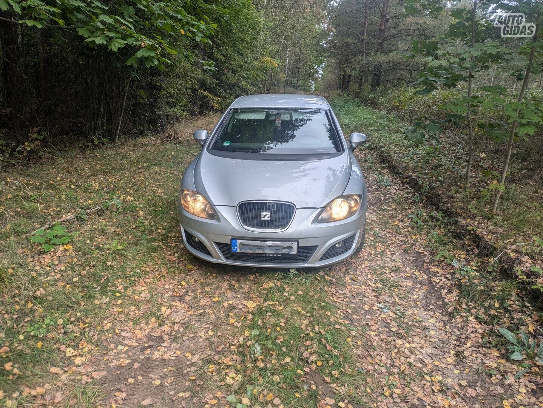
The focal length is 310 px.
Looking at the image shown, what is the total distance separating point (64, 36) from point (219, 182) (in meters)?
5.81

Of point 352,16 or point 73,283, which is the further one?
point 352,16

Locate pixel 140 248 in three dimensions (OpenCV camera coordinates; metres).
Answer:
(-1.58, 0.53, 3.79)

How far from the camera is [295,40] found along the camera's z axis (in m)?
28.9

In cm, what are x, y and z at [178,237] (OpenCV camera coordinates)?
(-123, 44, 416)

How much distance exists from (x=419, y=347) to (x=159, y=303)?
2395 mm

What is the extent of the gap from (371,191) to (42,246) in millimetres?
5468

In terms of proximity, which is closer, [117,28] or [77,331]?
[77,331]

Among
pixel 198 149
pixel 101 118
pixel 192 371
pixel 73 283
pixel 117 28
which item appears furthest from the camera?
pixel 198 149

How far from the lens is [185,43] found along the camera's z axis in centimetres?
863

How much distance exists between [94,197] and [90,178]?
3.16 ft

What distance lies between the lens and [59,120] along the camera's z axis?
21.5 ft

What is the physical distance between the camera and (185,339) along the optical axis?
8.77ft

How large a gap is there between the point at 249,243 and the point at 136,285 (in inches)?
50.7

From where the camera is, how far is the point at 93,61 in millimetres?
6816

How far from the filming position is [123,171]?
5.94 metres

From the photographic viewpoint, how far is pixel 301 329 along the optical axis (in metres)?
2.76

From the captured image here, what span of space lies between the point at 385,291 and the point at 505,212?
2.19 metres

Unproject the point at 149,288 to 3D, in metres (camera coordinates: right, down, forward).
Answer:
(-1.25, 0.87, 3.22)

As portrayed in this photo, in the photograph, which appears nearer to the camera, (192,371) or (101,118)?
(192,371)

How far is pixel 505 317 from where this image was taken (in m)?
2.92

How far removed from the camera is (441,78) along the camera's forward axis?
4.44 metres

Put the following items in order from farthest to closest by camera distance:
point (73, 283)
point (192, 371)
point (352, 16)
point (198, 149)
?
1. point (352, 16)
2. point (198, 149)
3. point (73, 283)
4. point (192, 371)
